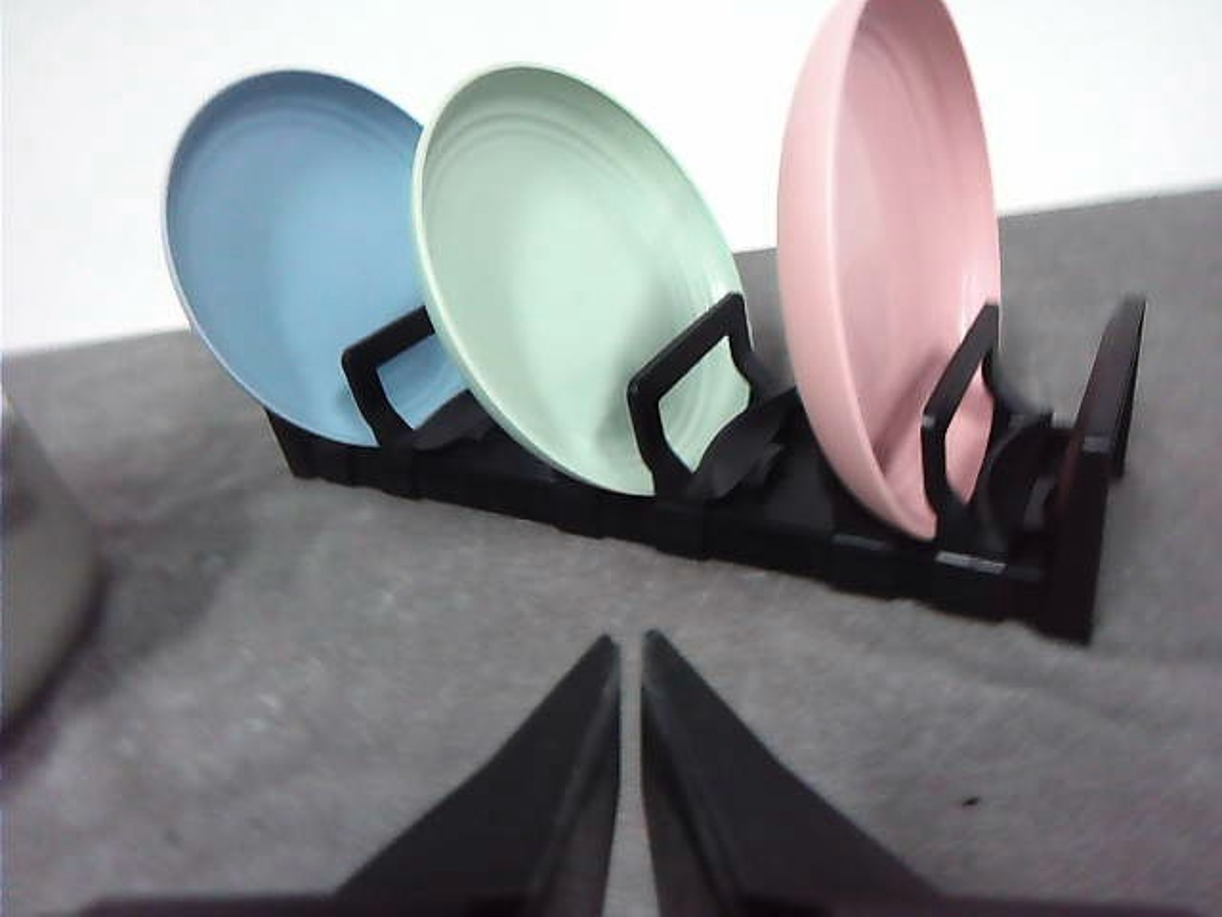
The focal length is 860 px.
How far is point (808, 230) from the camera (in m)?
0.25
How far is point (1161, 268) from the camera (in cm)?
54.3
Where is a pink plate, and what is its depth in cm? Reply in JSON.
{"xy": [888, 253], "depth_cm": 35.7}
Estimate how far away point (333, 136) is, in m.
0.48
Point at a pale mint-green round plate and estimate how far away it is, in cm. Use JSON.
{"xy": [569, 243], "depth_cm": 41.2}
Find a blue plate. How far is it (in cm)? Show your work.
Location: (291, 237)
Endpoints: (293, 71), (293, 421)
Size in the image = 421 - 71 = 350 px
Physical size: about 18.4 cm
Distance = focal length * physical size / size in the image = 860 * 18.4 / 350 = 45.2 cm
